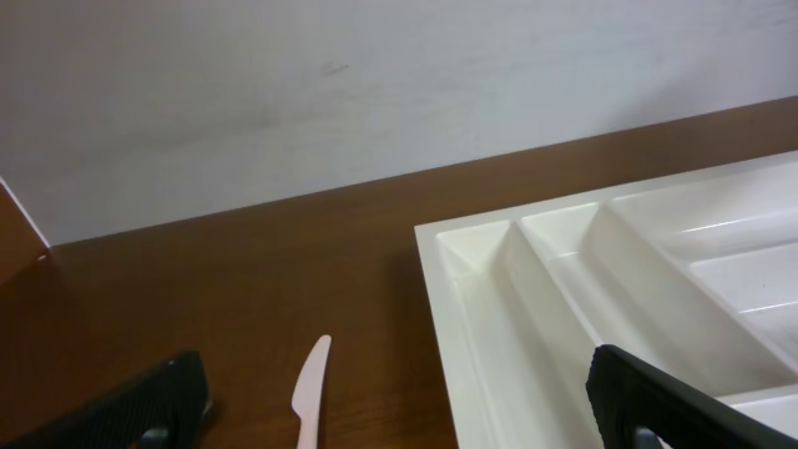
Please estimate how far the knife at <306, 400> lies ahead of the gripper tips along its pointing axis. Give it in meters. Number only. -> 0.140
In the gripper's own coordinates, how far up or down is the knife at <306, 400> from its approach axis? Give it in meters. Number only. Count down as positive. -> 0.176
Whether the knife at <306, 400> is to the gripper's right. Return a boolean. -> false
